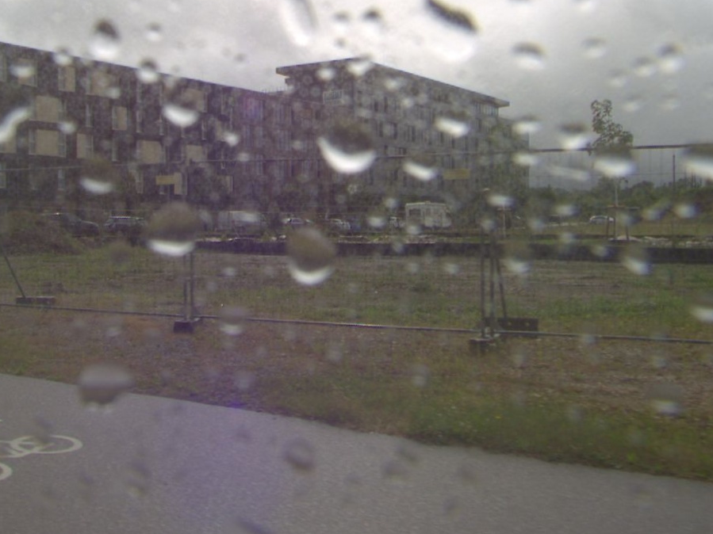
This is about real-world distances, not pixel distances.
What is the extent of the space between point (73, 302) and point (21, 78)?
6054 cm

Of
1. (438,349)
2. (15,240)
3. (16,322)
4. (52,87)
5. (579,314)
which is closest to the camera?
(438,349)

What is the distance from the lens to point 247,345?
27.6ft

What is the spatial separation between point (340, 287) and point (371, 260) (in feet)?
36.1

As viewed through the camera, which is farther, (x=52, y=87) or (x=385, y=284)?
(x=52, y=87)

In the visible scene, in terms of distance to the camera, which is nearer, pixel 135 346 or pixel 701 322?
pixel 135 346

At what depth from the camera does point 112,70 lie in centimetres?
7359

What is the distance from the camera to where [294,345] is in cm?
843

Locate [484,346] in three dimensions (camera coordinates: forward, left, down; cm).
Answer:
(821, -124, 76)

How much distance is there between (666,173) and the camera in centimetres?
791

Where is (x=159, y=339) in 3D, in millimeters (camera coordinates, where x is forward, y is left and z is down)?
(8510, 2194, 779)

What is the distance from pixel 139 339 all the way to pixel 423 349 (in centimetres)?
305

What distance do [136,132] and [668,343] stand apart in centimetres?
7322

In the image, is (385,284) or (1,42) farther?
(1,42)

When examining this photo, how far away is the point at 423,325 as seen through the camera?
10.5 meters

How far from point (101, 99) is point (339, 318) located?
6818cm

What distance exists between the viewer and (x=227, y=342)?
8.39 m

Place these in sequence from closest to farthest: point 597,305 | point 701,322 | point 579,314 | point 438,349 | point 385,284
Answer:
point 438,349 → point 701,322 → point 579,314 → point 597,305 → point 385,284

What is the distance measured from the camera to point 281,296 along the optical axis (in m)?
14.6

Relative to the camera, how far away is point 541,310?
1302cm

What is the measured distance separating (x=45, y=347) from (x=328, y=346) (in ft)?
9.83

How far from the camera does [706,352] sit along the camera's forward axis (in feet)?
27.7

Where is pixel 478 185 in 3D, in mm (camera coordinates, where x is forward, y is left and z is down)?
(8262, -1222, -813)
